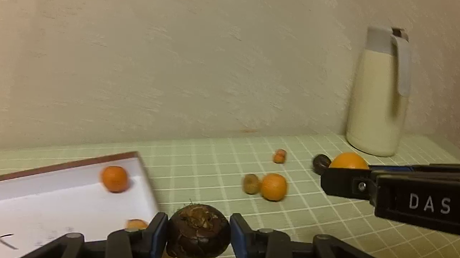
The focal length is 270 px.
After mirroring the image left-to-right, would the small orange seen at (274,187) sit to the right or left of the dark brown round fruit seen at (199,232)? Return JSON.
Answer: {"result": "left"}
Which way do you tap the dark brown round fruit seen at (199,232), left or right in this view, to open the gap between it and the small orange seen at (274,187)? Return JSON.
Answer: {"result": "left"}
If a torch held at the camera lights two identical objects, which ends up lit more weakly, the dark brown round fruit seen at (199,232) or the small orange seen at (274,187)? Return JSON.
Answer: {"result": "the small orange"}
